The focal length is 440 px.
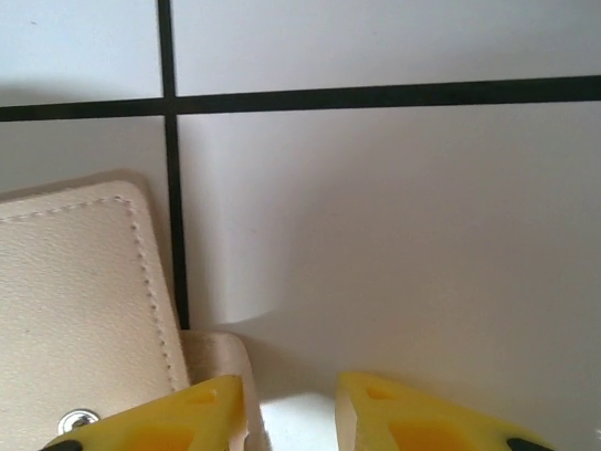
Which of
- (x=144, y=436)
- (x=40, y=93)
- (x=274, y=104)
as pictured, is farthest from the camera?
(x=40, y=93)

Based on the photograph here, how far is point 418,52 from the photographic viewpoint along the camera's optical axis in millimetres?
79

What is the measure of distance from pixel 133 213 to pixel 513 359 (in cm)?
8.5

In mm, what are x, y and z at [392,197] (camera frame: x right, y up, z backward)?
(18, 5, -85)

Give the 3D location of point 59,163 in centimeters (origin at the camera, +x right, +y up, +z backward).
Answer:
(-6.4, 1.7, -11.2)

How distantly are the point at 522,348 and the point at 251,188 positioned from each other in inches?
2.44

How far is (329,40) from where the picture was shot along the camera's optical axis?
84mm

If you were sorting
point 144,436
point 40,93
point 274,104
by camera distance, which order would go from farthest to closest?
point 40,93
point 274,104
point 144,436

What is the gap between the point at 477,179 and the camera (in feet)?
0.26

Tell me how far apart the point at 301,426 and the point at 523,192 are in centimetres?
7.0

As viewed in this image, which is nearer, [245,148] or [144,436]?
[144,436]

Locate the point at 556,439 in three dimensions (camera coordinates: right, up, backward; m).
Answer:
(0.048, -0.041, -0.083)

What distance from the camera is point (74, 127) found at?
108 millimetres

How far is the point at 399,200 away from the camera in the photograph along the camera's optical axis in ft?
0.28

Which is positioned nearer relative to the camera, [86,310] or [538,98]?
[538,98]

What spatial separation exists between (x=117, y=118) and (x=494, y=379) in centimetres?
10.0

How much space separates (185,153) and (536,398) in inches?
3.45

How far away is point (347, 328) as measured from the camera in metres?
0.09

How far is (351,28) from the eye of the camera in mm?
82

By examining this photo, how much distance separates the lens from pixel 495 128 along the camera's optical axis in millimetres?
77

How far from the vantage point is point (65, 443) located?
6.1 centimetres

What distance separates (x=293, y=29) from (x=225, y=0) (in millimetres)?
16
